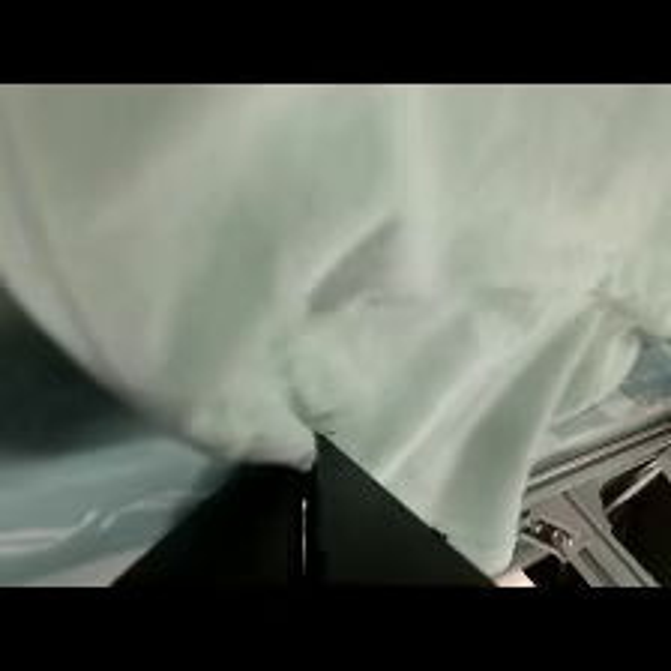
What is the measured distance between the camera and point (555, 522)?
42.5 cm

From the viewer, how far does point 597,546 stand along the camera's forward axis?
424mm
